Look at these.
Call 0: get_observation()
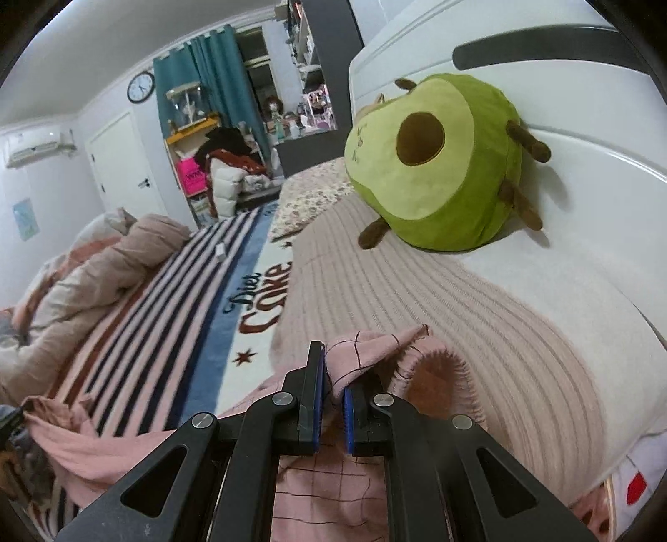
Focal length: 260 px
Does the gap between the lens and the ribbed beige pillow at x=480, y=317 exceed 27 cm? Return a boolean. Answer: false
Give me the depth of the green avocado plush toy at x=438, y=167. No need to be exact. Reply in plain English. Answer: About 29 cm from the camera.
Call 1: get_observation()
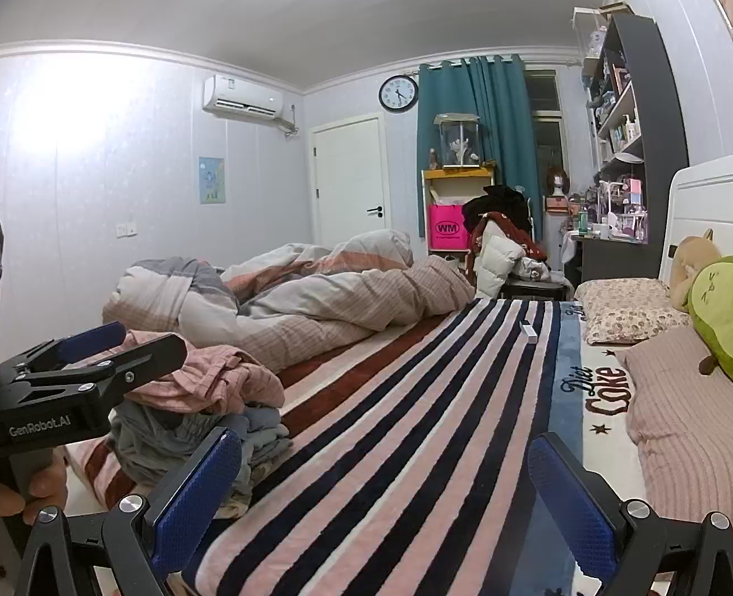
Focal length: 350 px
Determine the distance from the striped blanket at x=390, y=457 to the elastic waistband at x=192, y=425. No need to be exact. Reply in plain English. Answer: I get 30 cm.
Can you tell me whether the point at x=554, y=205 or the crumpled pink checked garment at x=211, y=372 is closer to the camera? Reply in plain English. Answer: Pretty sure it's the crumpled pink checked garment at x=211, y=372.
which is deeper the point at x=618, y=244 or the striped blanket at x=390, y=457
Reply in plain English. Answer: The point at x=618, y=244 is the farther one.
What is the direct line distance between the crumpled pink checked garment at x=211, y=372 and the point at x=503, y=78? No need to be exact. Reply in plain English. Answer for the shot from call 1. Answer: Looks like 331 cm.
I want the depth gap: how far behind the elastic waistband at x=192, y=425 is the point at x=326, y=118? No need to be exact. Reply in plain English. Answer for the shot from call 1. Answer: Roughly 313 cm farther from the camera.
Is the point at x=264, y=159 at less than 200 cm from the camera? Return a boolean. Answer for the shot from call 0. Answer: false
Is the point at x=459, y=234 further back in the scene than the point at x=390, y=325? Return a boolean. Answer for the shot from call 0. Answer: true
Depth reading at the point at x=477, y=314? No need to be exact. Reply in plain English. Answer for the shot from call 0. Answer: Its depth is about 20 cm.
